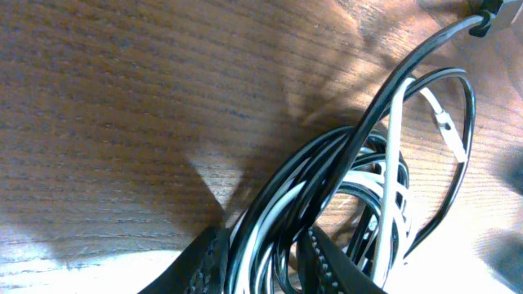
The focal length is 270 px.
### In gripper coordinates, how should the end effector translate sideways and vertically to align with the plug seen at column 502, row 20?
0.11 metres right; 0.07 metres up

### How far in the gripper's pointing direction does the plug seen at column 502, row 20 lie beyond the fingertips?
0.06 metres

